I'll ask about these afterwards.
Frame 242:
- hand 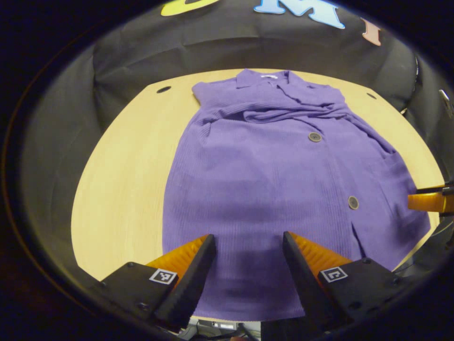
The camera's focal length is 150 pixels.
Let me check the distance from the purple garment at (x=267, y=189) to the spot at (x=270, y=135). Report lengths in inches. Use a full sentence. The vector from the purple garment at (x=267, y=189) to the spot at (x=270, y=135) has a length of 4.0 inches.
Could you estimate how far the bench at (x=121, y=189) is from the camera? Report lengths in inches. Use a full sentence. The z-distance from the camera to the bench at (x=121, y=189) is 8.3 inches.
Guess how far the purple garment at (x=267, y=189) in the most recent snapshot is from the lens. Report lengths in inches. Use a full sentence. In camera coordinates, the purple garment at (x=267, y=189) in the most recent snapshot has a depth of 6.7 inches.
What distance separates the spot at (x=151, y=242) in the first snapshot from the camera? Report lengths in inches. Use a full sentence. Measured from the camera, the spot at (x=151, y=242) in the first snapshot is 6.2 inches away.
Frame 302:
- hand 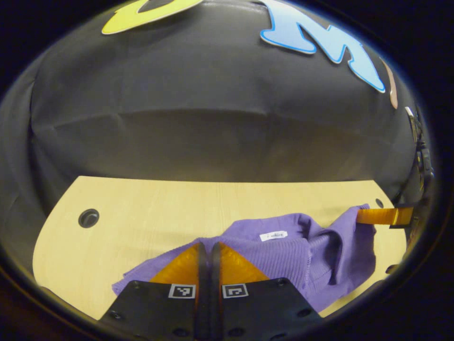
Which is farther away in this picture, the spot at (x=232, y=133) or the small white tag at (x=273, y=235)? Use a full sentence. Between the spot at (x=232, y=133) and the small white tag at (x=273, y=235), the greater distance from the camera belongs to the spot at (x=232, y=133).
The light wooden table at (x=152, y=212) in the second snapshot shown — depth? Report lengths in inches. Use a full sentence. Seen from the camera, the light wooden table at (x=152, y=212) in the second snapshot shown lies at a depth of 10.0 inches.
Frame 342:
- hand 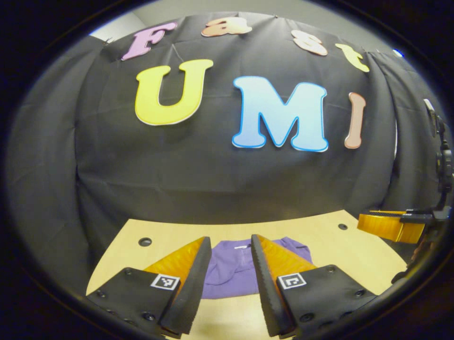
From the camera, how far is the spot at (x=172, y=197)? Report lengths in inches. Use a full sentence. The range from the camera to the spot at (x=172, y=197) is 24.2 inches.
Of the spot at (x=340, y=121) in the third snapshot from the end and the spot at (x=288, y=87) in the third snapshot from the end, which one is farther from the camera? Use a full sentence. Of the spot at (x=288, y=87) in the third snapshot from the end and the spot at (x=340, y=121) in the third snapshot from the end, the one sitting further away is the spot at (x=288, y=87) in the third snapshot from the end.
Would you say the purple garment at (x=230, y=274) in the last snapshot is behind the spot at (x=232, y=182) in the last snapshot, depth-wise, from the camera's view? No.
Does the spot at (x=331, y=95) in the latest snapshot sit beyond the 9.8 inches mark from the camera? Yes.
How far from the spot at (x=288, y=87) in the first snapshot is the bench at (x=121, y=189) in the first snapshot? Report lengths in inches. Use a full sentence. In the real scene, the bench at (x=121, y=189) in the first snapshot and the spot at (x=288, y=87) in the first snapshot are separated by 17.0 inches, point to point.
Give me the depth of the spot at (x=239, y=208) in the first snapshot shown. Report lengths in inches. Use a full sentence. The estimated depth of the spot at (x=239, y=208) in the first snapshot shown from the camera is 6.3 inches.
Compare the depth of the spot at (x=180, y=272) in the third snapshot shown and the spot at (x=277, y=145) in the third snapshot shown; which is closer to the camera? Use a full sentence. Looking at the spot at (x=180, y=272) in the third snapshot shown and the spot at (x=277, y=145) in the third snapshot shown, what sits nearer the lens is the spot at (x=180, y=272) in the third snapshot shown.
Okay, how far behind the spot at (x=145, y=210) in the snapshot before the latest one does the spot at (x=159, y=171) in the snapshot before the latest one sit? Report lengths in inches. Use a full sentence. The camera's distance to the spot at (x=159, y=171) in the snapshot before the latest one is greater than its distance to the spot at (x=145, y=210) in the snapshot before the latest one by 4.0 inches.
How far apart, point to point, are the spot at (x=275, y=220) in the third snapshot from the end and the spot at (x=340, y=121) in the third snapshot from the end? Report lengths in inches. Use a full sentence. The direct distance between the spot at (x=275, y=220) in the third snapshot from the end and the spot at (x=340, y=121) in the third snapshot from the end works out to 10.7 inches.
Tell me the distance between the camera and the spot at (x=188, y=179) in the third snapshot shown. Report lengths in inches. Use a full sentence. From the lens, the spot at (x=188, y=179) in the third snapshot shown is about 23.3 inches away.
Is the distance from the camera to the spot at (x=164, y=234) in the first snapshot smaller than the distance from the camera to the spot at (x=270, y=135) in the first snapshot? Yes.
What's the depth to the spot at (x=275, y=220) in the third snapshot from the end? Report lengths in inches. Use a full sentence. The spot at (x=275, y=220) in the third snapshot from the end sits 5.9 inches from the camera.
